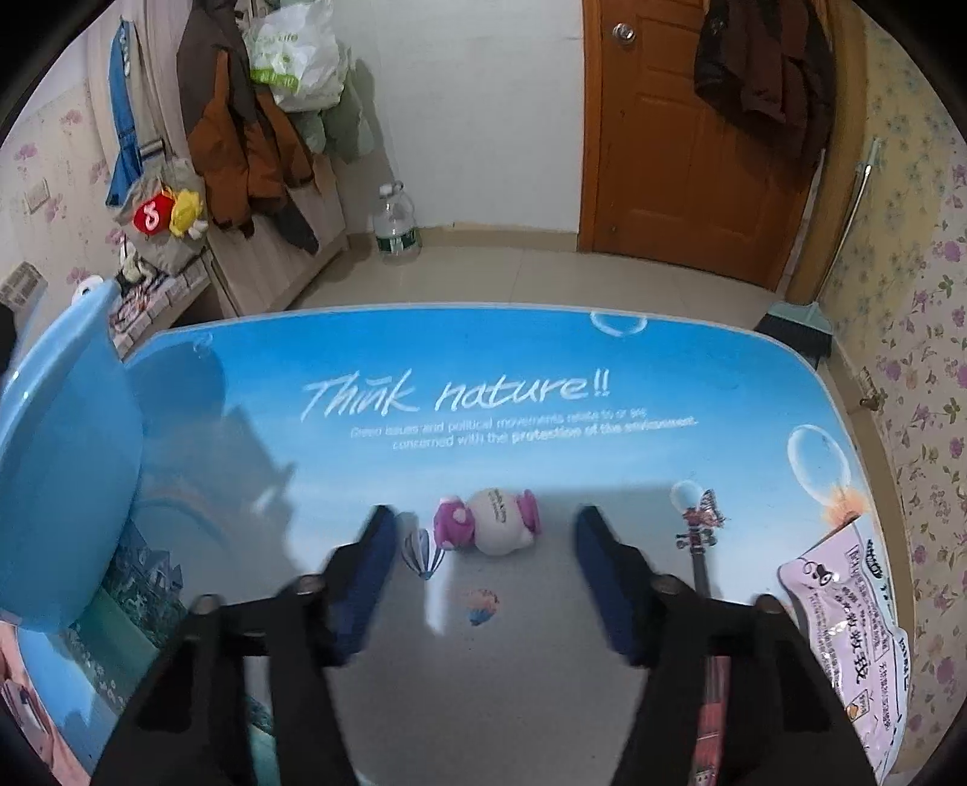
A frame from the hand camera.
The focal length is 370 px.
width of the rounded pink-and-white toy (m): 0.022
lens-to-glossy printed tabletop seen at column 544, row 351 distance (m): 0.189
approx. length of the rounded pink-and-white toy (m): 0.034
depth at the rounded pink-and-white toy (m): 0.113
